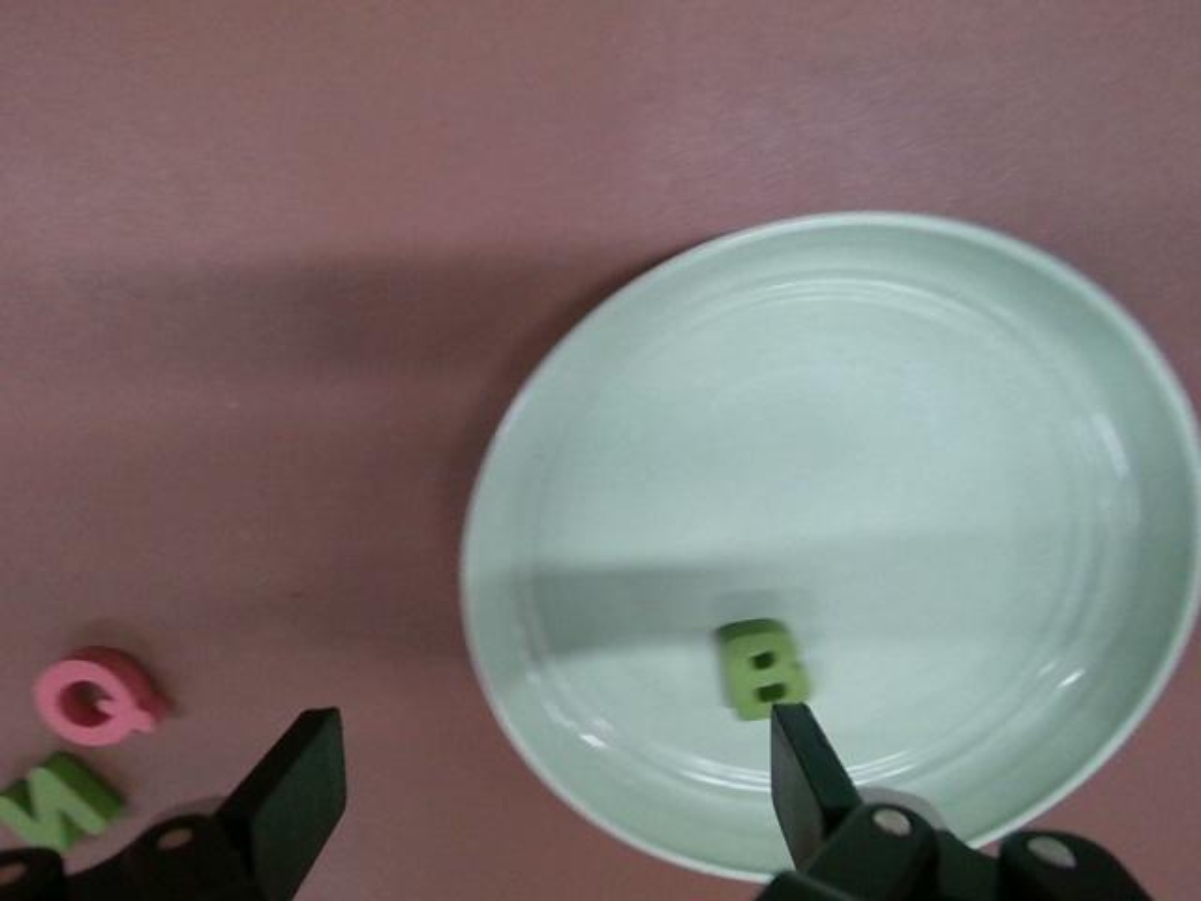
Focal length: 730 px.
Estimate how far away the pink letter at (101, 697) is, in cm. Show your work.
Physical size ~ 3.5 cm
Opposite edges: (59, 732), (139, 667)
Size in the image = sqrt((139 - 59)**2 + (732 - 667)**2) = 103 px
Distance = focal length * physical size / size in the image = 730 * 3.5 / 103 = 24.8 cm
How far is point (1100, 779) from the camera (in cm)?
24.0
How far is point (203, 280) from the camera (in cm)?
20.2
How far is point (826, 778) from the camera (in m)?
0.116
